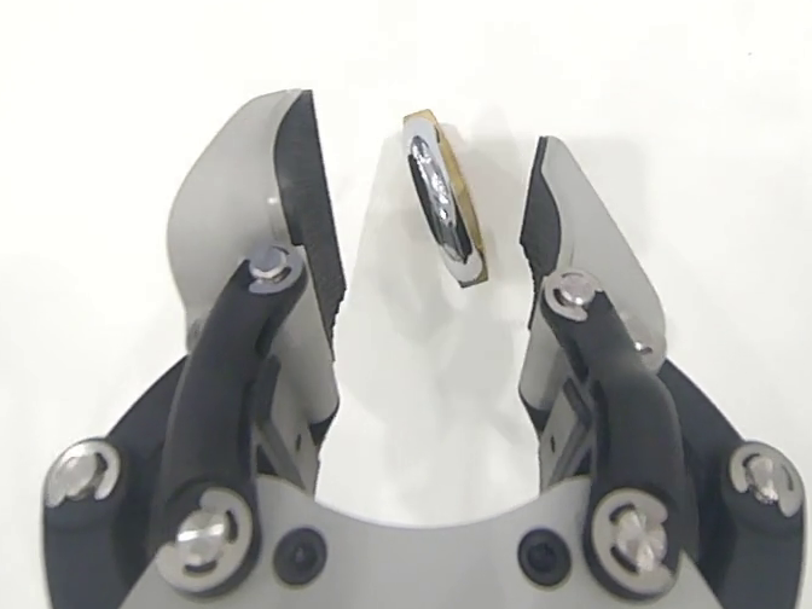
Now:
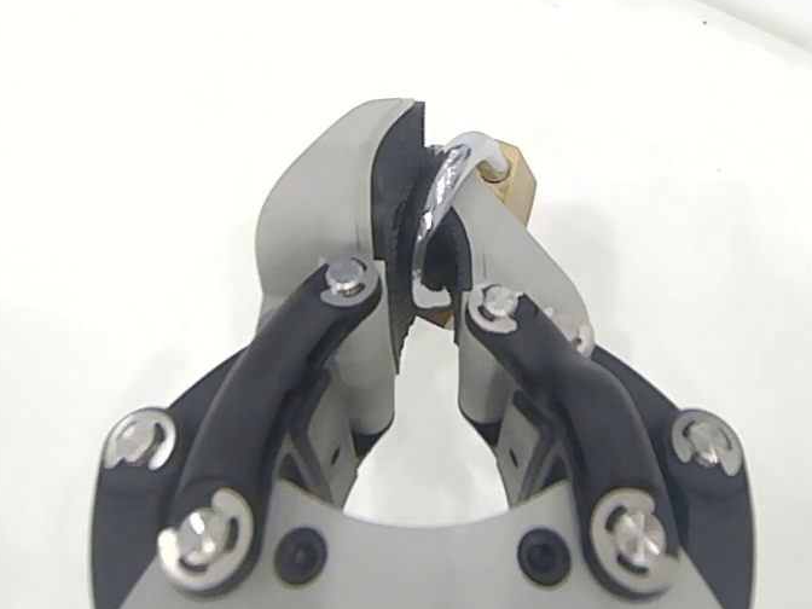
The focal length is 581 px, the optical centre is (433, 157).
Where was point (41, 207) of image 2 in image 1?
[37, 124]
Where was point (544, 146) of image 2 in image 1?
[555, 37]
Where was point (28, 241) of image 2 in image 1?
[27, 159]
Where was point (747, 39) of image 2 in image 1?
out of view
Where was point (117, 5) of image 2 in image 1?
out of view
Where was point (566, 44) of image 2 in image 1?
out of view
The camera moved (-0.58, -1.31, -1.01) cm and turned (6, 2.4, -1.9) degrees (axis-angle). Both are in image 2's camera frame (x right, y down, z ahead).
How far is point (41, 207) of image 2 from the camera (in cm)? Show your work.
Same point in image 1: (37, 124)
Lens distortion: too large to triangulate
Estimated depth ≈ 19.5 cm
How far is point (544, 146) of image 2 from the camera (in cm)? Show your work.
Same point in image 1: (555, 37)
Lens distortion: small
Corrected for the turn = (555, 37) rotated by (-6, -2.4, 1.9) degrees = (531, 104)
Parallax in y = 104 - 146 = -42 px
Pixels from centre = 104 - 157 = -53 px
Depth = (focal length · move down - pixels from centre · move ahead) / parallax = (581 · (-1.31) - (-53) · (-1.01)) / (-42) = (-761.11 - 53.53) / (-42) = -814.64 / (-42) = 19.4 cm
